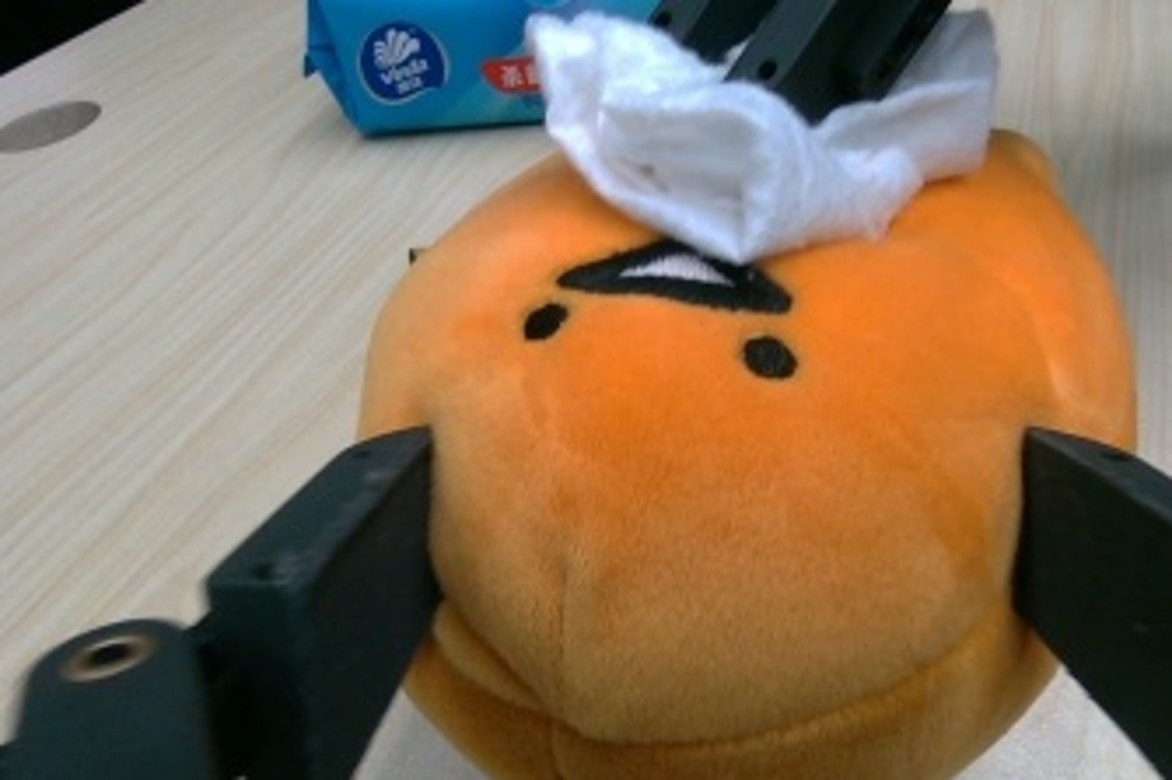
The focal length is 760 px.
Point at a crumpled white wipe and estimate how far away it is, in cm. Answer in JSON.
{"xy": [739, 141], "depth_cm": 9.5}
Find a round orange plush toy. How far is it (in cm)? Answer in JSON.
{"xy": [739, 526], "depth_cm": 7.2}
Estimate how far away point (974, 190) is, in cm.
10.6
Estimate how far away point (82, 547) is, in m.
0.19
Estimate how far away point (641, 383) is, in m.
0.08
